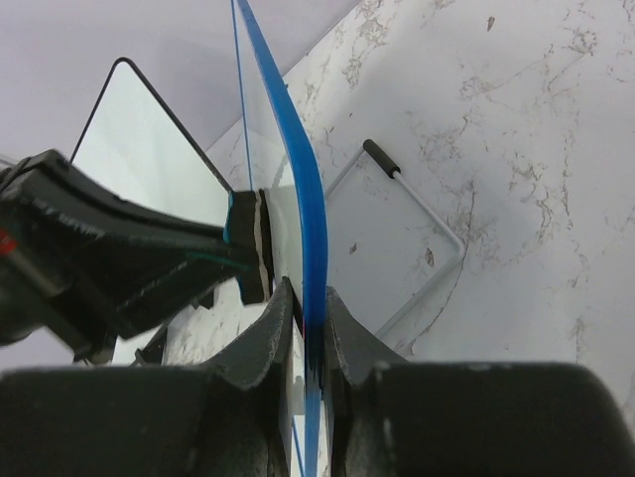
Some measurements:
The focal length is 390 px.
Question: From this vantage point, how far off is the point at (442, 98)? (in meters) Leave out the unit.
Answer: 0.286

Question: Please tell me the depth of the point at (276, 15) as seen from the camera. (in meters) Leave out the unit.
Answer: 0.484

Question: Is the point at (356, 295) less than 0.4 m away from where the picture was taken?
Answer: yes

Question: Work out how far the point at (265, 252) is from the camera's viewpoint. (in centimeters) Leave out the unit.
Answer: 23.3

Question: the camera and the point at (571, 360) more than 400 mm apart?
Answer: no

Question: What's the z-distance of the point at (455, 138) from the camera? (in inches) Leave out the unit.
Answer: 10.3

